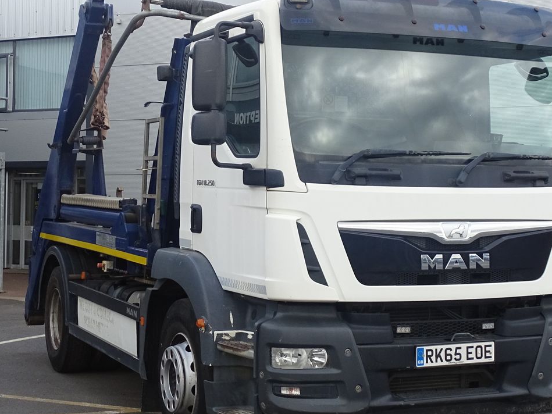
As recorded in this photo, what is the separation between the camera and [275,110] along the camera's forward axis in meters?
5.08

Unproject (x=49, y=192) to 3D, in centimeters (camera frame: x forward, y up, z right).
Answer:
(917, 15, -234)

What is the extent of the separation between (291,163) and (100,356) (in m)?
4.54

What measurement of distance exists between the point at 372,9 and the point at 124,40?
269 centimetres

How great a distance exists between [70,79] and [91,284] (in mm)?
2274

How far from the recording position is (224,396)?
527 cm

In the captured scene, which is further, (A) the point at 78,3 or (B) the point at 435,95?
(A) the point at 78,3

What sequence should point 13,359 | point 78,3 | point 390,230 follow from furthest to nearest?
point 78,3
point 13,359
point 390,230

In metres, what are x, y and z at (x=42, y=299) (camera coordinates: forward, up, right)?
(9.41, -0.97, -2.46)

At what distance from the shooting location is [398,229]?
507 centimetres

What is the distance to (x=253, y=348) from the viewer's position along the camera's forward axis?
507cm

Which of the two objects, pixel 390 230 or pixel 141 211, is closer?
pixel 390 230

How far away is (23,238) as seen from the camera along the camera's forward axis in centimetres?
2166

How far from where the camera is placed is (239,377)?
529 centimetres

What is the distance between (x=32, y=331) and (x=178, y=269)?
22.6 ft

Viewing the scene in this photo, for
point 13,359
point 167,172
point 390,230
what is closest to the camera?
point 390,230

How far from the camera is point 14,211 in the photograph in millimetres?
21868

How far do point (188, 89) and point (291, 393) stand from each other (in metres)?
2.20

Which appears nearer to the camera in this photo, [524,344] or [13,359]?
[524,344]

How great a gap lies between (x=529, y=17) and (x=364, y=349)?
2.38m

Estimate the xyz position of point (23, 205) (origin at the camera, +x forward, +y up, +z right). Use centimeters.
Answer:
(2176, 3, -619)

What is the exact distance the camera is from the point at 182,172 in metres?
6.05

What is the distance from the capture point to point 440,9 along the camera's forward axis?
17.9 ft
